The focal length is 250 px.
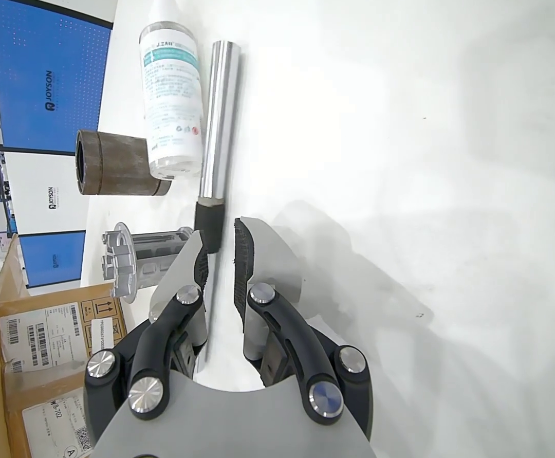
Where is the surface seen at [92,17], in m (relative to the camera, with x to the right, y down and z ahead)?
(-1.586, -1.845, 1.843)

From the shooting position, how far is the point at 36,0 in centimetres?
154.0

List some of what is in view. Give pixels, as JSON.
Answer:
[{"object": "box wall", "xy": [26, 334]}, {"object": "bottle", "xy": [169, 99]}, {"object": "rod", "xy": [218, 120]}]

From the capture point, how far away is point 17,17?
5.046ft

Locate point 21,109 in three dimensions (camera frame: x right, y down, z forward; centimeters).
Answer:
(-246.0, -116.3, 197.7)

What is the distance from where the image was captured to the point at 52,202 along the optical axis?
2784 mm

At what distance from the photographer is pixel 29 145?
2225 mm

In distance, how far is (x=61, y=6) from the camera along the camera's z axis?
1.671 m

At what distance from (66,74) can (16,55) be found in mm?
393

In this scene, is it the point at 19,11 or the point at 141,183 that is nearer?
the point at 141,183

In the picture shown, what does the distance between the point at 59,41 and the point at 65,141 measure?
1015mm

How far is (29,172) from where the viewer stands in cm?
240.4

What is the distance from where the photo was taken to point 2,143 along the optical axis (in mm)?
2063

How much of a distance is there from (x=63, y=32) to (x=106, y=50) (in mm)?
353

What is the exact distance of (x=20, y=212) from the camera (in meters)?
2.624

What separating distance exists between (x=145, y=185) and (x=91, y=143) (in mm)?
50
